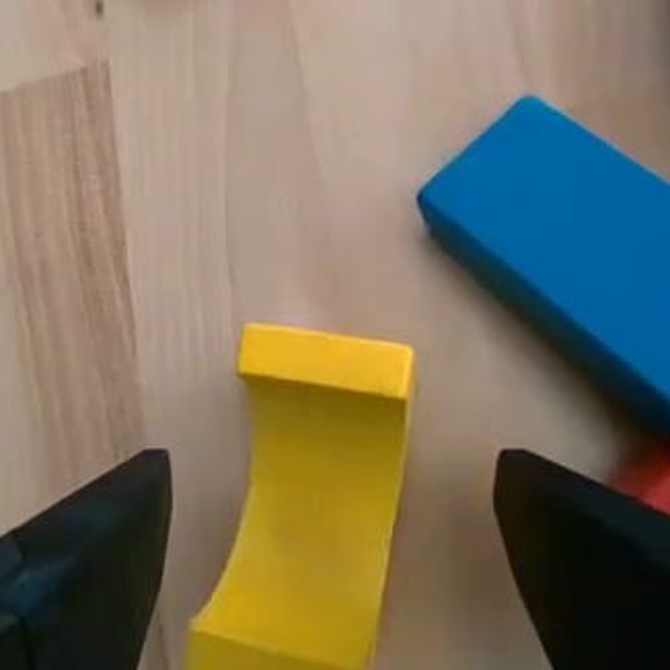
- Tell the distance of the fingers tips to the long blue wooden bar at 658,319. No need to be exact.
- 0.06 m in a straight line.
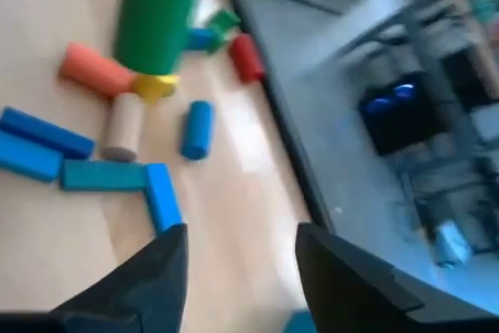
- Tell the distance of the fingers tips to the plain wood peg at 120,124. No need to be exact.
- 0.24 m in a straight line.
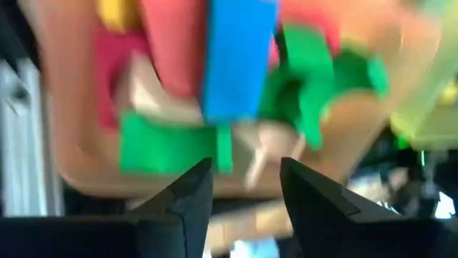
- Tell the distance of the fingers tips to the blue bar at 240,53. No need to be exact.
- 0.05 m in a straight line.
